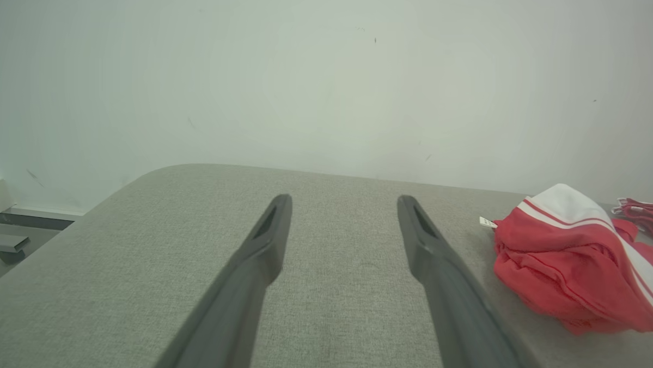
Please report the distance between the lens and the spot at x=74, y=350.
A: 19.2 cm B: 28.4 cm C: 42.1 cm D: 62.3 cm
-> A
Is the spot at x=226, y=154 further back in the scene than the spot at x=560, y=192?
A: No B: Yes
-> B
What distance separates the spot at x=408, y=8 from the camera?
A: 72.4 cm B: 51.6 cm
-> B
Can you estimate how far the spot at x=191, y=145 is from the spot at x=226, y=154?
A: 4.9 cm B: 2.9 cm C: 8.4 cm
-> C
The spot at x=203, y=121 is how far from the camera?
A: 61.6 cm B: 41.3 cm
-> A
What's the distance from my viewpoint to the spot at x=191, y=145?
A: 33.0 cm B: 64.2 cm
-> B
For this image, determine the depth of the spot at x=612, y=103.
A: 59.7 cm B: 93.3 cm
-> A
